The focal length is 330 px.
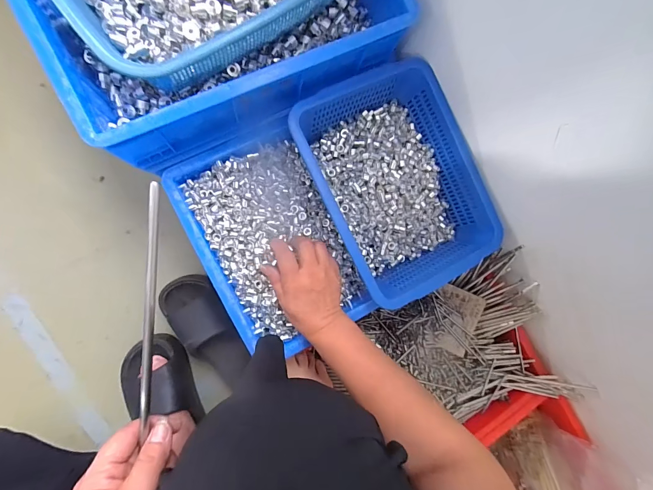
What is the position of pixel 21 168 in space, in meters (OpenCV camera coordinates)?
(-0.570, -0.143, 0.610)

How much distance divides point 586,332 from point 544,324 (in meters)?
0.089

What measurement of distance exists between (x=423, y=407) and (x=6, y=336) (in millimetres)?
769

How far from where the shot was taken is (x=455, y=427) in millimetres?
336

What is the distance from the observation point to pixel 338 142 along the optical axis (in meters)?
0.512

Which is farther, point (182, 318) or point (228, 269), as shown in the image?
point (182, 318)

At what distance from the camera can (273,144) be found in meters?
0.495

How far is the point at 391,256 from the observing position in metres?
0.530

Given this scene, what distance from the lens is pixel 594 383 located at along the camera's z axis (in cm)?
52.0

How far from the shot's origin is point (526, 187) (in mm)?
499

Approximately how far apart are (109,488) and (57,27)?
1.565 ft

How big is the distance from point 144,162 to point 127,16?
0.165 metres

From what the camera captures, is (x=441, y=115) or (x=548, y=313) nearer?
(x=441, y=115)

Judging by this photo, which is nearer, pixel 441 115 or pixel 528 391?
pixel 441 115

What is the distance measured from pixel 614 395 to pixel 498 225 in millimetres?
312

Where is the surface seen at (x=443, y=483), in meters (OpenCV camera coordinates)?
(0.105, 0.214, 0.293)

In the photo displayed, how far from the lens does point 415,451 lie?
0.323 metres

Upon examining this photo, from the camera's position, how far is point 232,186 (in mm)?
471

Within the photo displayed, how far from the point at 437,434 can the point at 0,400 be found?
0.773 m

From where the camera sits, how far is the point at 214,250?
1.511 feet

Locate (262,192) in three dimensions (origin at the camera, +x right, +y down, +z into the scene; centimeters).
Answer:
(-9.3, -7.7, 47.7)
